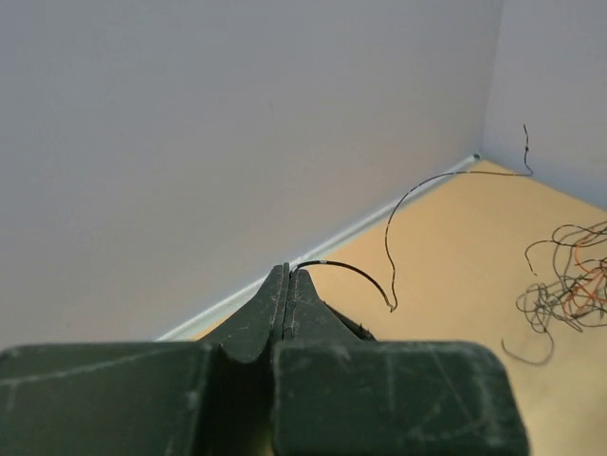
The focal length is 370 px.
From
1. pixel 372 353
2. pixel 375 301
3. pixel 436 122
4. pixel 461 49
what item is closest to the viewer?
pixel 372 353

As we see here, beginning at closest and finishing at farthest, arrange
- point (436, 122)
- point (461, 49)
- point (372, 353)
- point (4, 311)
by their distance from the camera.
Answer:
point (372, 353), point (4, 311), point (461, 49), point (436, 122)

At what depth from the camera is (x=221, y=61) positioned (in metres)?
0.496

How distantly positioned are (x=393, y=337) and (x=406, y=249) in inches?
8.01

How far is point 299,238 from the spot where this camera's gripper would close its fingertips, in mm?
612

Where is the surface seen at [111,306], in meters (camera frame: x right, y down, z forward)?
(-0.320, 0.120, 0.606)

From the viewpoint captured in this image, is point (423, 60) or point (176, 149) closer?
point (176, 149)

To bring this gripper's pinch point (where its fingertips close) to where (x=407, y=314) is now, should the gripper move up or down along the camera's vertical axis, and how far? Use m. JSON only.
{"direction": "down", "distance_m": 0.124}

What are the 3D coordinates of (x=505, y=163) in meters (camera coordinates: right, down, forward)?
(0.487, -0.170, 0.902)

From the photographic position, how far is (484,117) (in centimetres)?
88.0

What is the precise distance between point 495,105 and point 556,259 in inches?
15.25

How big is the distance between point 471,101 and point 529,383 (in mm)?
594

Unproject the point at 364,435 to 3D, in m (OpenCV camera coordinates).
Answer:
(0.005, 0.016, 0.029)

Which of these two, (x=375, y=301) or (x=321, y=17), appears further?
(x=375, y=301)

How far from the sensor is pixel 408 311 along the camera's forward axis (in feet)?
2.102

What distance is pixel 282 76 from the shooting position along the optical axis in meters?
0.555

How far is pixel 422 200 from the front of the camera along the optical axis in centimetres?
84.5

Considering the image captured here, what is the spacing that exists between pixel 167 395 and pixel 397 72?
0.728m

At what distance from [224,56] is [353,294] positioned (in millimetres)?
446

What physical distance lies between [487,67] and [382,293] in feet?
1.777

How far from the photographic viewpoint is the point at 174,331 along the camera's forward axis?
2.307 feet

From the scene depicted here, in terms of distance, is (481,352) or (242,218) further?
(242,218)

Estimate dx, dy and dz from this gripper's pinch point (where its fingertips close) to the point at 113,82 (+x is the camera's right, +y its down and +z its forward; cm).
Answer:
(-22.5, -19.7, 29.1)

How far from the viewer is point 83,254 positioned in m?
0.535

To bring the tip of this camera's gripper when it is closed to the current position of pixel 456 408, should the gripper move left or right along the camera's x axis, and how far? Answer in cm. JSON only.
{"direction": "right", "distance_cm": 1.8}

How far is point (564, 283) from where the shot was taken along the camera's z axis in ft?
2.047

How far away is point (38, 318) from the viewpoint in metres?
0.549
